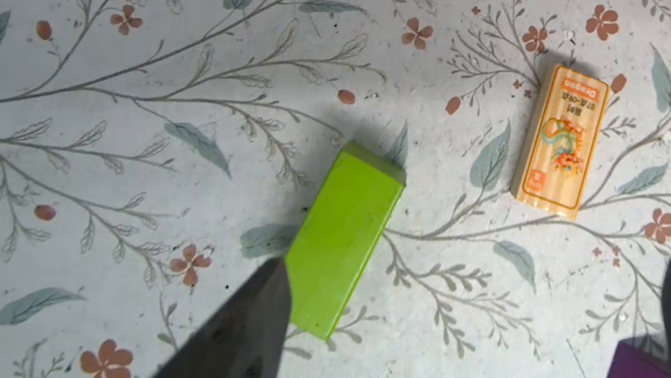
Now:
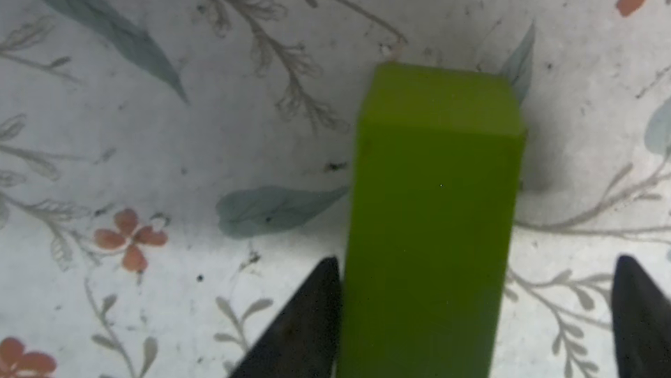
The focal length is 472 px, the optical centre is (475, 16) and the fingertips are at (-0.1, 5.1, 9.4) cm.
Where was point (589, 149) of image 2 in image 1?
[442, 187]
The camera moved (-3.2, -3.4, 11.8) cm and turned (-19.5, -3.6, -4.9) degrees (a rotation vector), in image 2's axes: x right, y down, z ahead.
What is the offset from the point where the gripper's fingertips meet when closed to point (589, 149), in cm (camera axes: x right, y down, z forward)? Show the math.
In image 1: (442, 187)
Lens distortion: small
With the camera's turn undone = (442, 187) rotated by (19.5, 3.6, 4.9) degrees = (466, 17)
Parallax in y = 17 − 149 = -132 px
Pixels from centre = 17 − 16 = 1 px
Depth = (focal length × move down − pixels from centre × move ahead) / parallax = (472 × (-3.4) − 1 × 11.8) / (-132) = (-1604.8 − 11.8) / (-132) = -1616.6 / (-132) = 12.2 cm
Right of the camera ≈ 3.0 cm
Down from the camera ≈ 3.2 cm
From the fingertips = (right, down, depth) − fingertips = (3.0, 3.2, 12.2) − (-0.1, 5.1, 9.4) = (3.1, -1.9, 2.8) cm
Between the fingers? no
